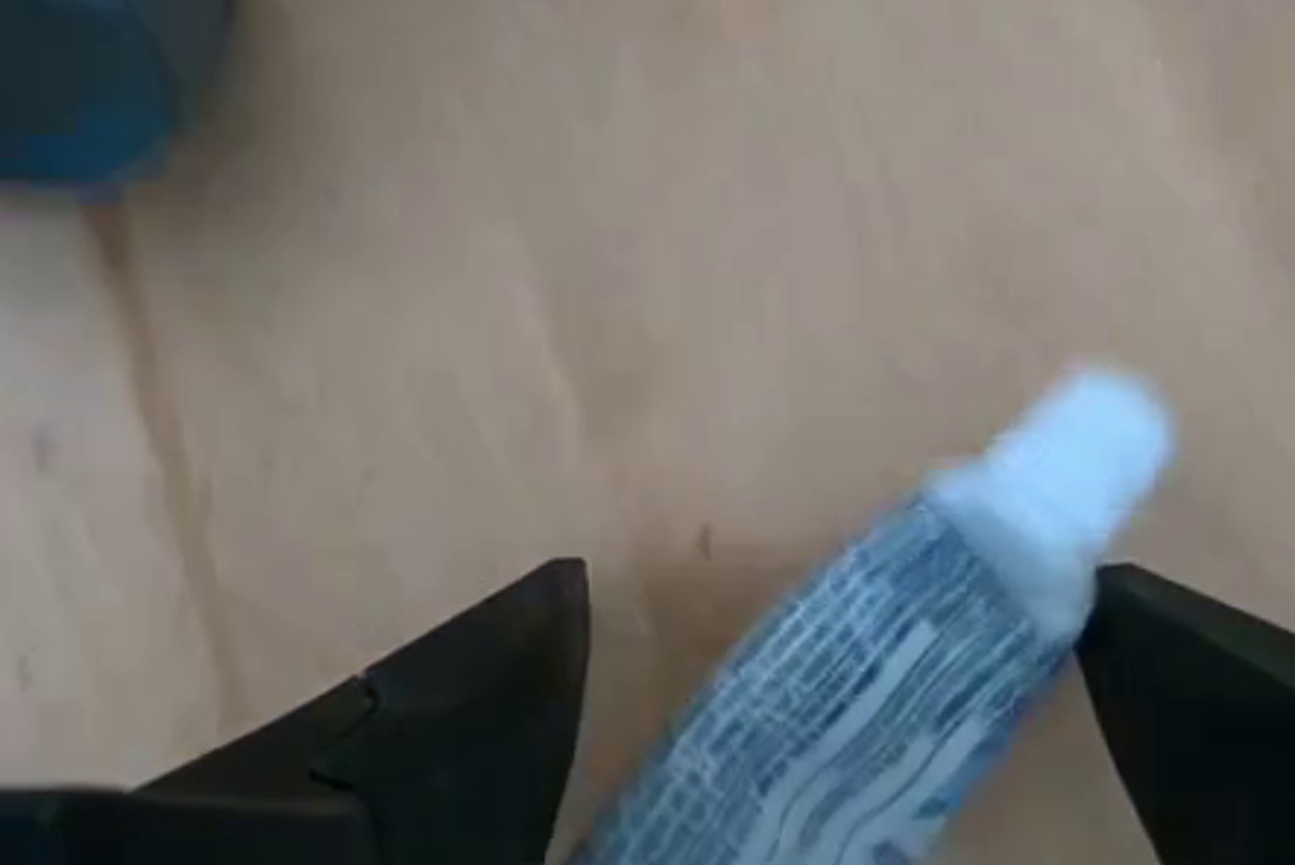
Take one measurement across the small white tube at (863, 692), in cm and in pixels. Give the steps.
Actual span ≈ 2.7 cm
Endpoints: (768, 617), (977, 782)
Apparent span = √((977 - 768)² + (782 - 617)²) = 266 px
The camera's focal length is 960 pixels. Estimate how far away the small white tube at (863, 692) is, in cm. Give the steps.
Depth = focal length × actual span / apparent span = 960 × 2.7 / 266 = 9.7 cm
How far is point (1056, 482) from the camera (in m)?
0.10
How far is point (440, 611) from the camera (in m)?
0.11
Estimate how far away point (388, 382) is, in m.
0.11
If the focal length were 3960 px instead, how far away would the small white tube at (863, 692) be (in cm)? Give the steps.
Depth = focal length × actual span / apparent span = 3960 × 2.7 / 266 = 40.2 cm
